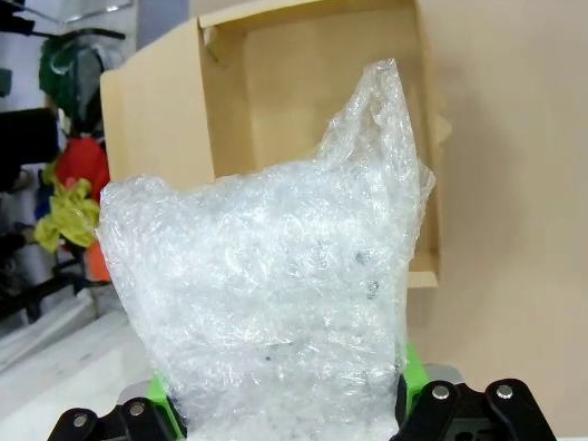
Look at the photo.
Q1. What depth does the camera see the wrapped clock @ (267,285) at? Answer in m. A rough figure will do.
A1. ~0.10 m

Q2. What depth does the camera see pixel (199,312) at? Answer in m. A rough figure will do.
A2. ~0.10 m

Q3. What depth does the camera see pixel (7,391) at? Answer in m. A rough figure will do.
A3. ~1.06 m

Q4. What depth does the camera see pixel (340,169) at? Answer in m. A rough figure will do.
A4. ~0.10 m

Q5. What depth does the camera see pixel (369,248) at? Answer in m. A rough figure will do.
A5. ~0.10 m

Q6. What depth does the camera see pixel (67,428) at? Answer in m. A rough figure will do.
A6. ~0.08 m

